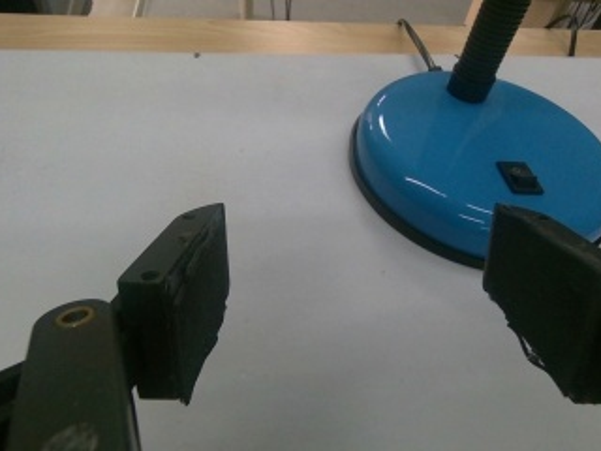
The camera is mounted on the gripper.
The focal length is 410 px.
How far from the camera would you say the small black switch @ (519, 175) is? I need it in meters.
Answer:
I'd say 0.187 m.
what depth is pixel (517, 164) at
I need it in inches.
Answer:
About 7.6 in from the camera.
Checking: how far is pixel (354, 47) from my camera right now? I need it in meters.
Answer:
Its depth is about 0.354 m.
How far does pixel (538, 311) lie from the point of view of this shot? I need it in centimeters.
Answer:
Pixel (538, 311) sits about 8.3 cm away.
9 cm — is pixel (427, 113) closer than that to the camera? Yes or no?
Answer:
no
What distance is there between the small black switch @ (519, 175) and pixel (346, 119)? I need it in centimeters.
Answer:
Best guess: 10.7 cm.
